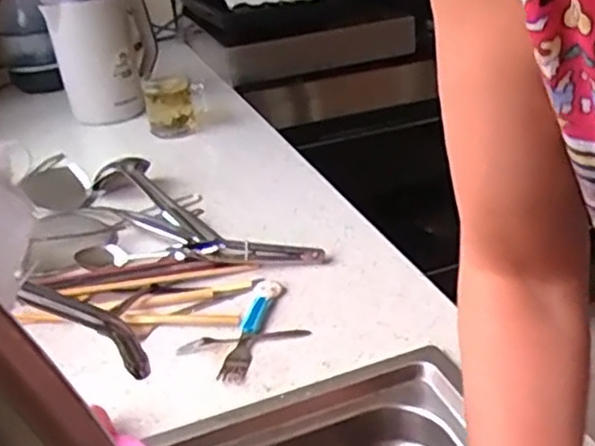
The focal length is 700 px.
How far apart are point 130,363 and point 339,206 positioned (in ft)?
2.048

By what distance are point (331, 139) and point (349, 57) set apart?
20.3 cm

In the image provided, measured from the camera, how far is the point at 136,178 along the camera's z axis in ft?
3.213

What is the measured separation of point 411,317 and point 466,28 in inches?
16.02

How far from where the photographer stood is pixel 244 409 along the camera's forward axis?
1.918 ft

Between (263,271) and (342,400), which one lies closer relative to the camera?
(342,400)

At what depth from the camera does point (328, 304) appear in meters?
0.711

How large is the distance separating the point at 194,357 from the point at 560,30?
47.9 centimetres

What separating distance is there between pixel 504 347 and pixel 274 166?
687mm

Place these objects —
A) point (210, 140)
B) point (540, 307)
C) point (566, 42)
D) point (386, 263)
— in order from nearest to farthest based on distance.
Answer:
point (566, 42), point (540, 307), point (386, 263), point (210, 140)

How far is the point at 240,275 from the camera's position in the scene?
774 mm

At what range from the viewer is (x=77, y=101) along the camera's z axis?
4.495 ft

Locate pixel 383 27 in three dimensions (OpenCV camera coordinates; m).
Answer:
(0.187, -0.429, 1.522)

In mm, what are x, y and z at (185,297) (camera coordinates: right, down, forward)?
(-117, 78, 736)

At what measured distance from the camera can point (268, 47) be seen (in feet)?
4.712

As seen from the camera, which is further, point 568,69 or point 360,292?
point 360,292

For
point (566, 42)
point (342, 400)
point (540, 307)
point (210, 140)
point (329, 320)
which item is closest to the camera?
point (566, 42)

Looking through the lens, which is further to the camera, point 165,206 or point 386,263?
point 165,206

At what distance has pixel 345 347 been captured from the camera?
25.46 inches

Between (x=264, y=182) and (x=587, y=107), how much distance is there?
2.427ft

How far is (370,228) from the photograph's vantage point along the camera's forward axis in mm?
840

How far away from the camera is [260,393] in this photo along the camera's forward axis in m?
0.609

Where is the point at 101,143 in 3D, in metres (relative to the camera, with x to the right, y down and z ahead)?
(-0.347, -0.141, 1.260)
